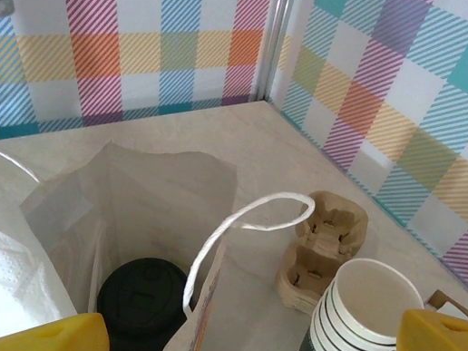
Distance from the claw tips to the round black lid located at (141, 296) is estimated at 10.4 in.
